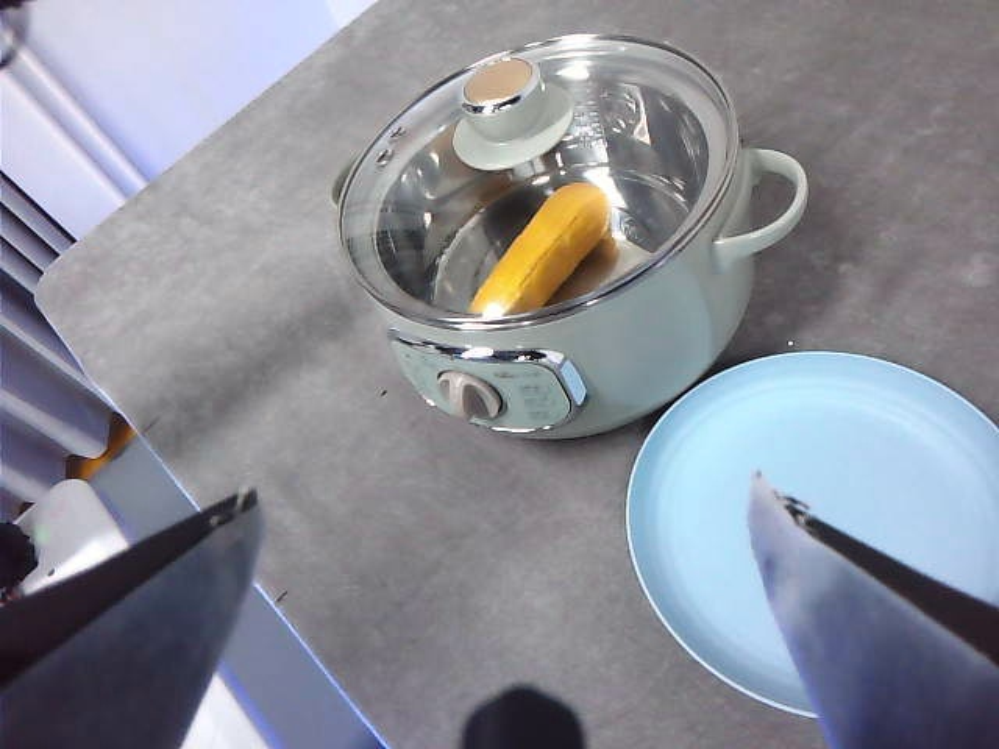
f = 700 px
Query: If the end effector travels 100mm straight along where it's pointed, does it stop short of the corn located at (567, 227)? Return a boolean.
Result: true
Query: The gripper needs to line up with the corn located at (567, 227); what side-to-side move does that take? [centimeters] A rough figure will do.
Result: right by 4cm
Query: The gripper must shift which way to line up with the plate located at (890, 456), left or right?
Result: right
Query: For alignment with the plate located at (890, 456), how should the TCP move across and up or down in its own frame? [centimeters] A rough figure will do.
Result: right by 21cm; down by 11cm
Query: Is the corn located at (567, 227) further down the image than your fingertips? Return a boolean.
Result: false
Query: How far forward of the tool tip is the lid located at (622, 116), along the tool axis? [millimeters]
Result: 379mm
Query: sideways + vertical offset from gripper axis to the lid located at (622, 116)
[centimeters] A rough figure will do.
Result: right by 7cm; up by 6cm
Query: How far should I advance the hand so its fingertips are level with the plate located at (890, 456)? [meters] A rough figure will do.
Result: 0.24m
